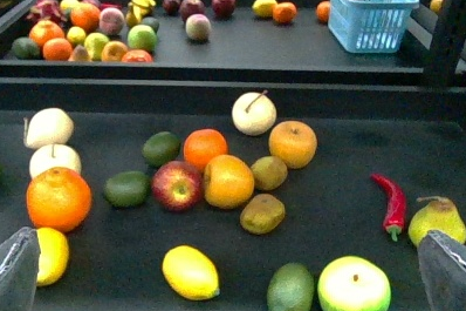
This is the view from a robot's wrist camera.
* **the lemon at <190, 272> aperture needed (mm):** 88
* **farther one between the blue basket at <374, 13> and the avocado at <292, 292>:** blue basket
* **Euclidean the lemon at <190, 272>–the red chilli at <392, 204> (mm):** 361
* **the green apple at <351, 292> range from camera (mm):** 549
